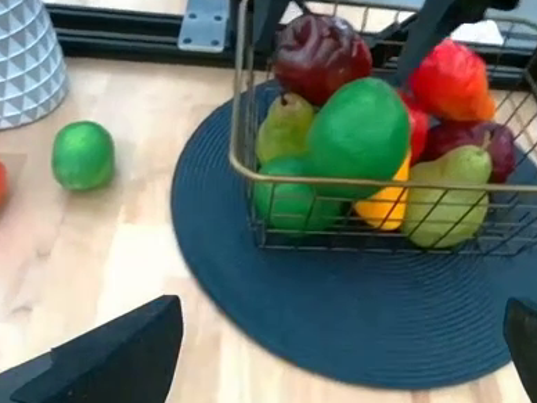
Operator: Euclidean distance to the gripper's fingertips: which is smaller, that of the red apple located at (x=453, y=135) or that of the rough green oval fruit located at (x=360, y=129)? Name the object.
A) the red apple B) the rough green oval fruit
Robot: B) the rough green oval fruit
Operator: Which way along the image's horizontal axis does the lime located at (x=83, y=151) need to go to meet the red apple? Select left or right.
A) left B) right
Robot: B) right
Operator: Moving the gripper 0.35 meters ahead, are its fingertips carried past the lime?
A) No B) Yes
Robot: B) Yes
